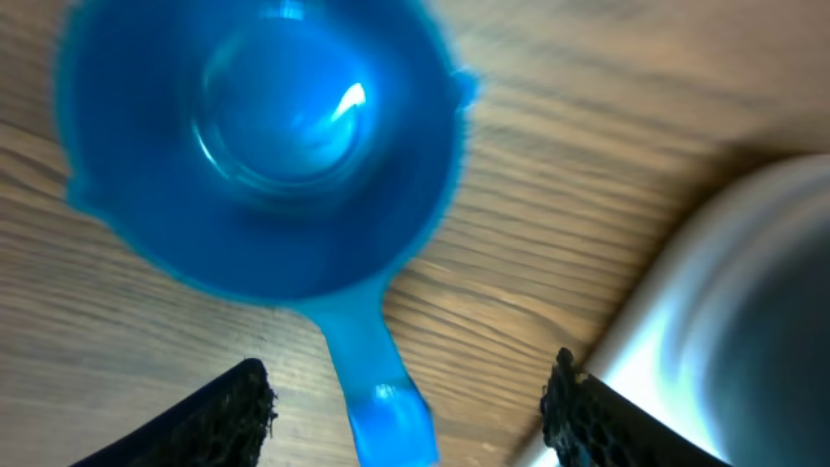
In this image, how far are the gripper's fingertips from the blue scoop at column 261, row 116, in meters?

0.094 m

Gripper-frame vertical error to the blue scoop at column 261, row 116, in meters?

up: 0.047 m

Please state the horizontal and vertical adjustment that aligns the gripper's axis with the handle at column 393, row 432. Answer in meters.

left: 0.006 m, then down: 0.041 m

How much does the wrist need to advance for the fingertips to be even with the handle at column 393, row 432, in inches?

0.8 in

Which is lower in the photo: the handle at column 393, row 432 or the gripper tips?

the handle at column 393, row 432

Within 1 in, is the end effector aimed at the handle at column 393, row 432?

no

